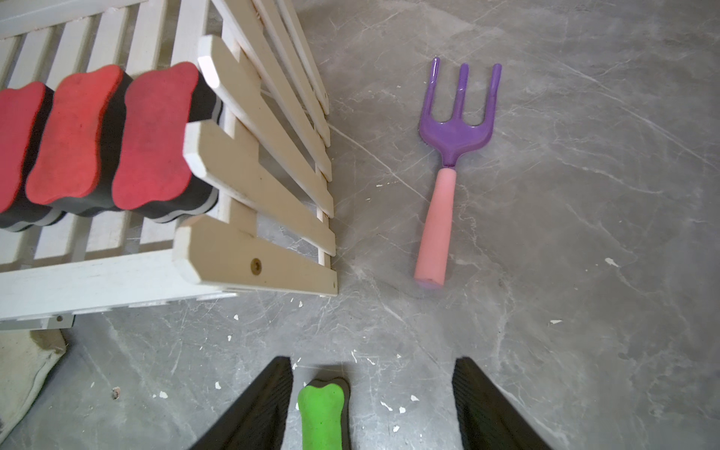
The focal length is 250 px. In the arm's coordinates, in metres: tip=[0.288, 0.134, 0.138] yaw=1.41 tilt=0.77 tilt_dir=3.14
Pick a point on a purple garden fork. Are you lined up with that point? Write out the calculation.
Purple garden fork: at (453, 138)
Going straight down, the gripper lands at: (390, 336)
Offset right in the image ≈ 0.065 m
Offset up in the image ≈ 0.173 m
Image right, in the arm's axes = (cos(yaw), sin(yaw)) = (cos(1.41), sin(1.41)) = (0.160, 0.987)
Image up, in the arm's axes = (-sin(yaw), cos(yaw)) = (-0.987, 0.160)
Move = offset right × image right + offset up × image up = 0.065 × (0.160, 0.987) + 0.173 × (-0.987, 0.160) = (-0.160, 0.092) m
Target = tip + move = (0.288, 0.134) + (-0.160, 0.092) = (0.128, 0.226) m
Length of the move = √((-0.160)² + 0.092²) = 0.185 m
Lined up (within 0.02 m)? 0.185 ≥ 0.02, so no
